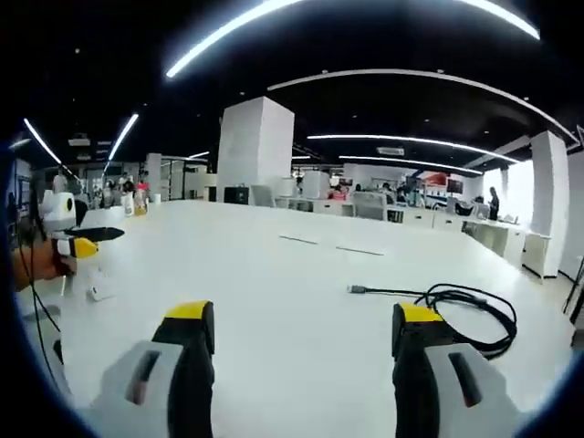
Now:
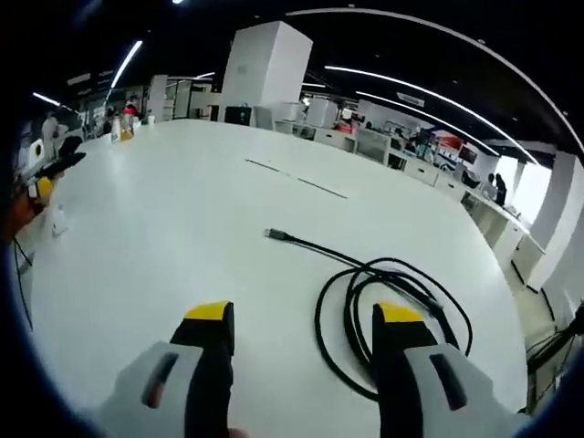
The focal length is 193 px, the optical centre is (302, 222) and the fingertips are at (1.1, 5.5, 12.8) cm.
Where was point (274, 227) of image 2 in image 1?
[353, 285]
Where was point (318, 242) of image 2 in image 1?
[387, 288]
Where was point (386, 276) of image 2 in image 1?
[442, 295]
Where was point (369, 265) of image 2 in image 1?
[428, 292]
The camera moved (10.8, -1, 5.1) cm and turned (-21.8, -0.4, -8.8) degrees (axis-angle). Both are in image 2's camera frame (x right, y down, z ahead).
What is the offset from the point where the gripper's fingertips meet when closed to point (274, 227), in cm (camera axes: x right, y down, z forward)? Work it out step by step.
Same point in image 1: (353, 285)
Lens distortion: small
Without the rotation = (353, 285) rotated by (21.8, 0.4, 8.8) degrees = (347, 216)
Shift in x = 347 - 274 = 73 px
Pixels from centre = 347 - 302 = 45 px
Depth = (focal length * move right - pixels from centre * move ahead) / shift = (193 * 10.8 - 45 * 5.1) / 73 = (2084.4 - 229.5) / 73 = 1854.9 / 73 = 25.4 cm
Right of the camera = (x - centre x) * depth / focal length = (274 - 302) * 25.4 / 193 = -3.7 cm
Down from the camera = (y - centre y) * depth / focal length = (227 - 222) * 25.4 / 193 = 0.7 cm
Offset = (right, down, depth) - fingertips = (-3.7, 0.7, 25.4) - (1.1, 5.5, 12.8) = (-4.8, -4.8, 12.6) cm
Between the fingers? no
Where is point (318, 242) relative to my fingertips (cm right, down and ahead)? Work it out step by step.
Same point in image 1: (387, 288)
Lens distortion: too large to triangulate
Estimated depth: about 24.7 cm
Right of the camera = (x - centre x) * depth / focal length = (318 - 302) * 24.7 / 193 = 2.0 cm
Down from the camera = (y - centre y) * depth / focal length = (242 - 222) * 24.7 / 193 = 2.6 cm
Offset = (right, down, depth) - fingertips = (2.0, 2.6, 24.7) - (1.1, 5.5, 12.8) = (0.9, -2.9, 11.9) cm
Between the fingers? no
